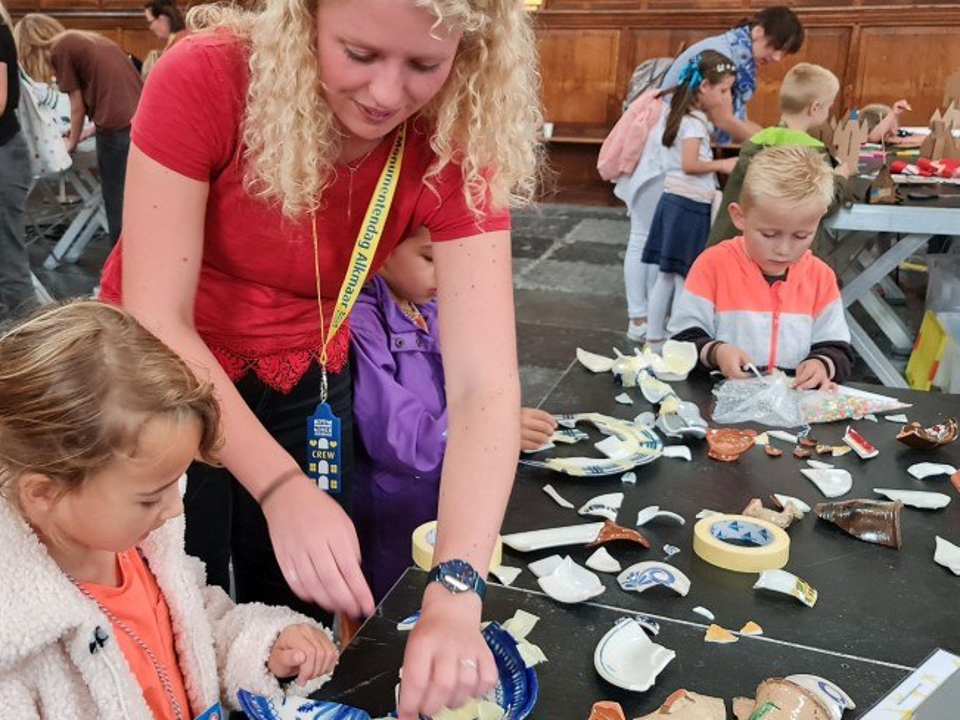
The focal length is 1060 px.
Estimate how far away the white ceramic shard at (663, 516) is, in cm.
162.7
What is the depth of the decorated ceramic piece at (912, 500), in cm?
168.4
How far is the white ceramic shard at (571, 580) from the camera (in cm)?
142.4
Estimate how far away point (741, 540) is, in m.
1.512
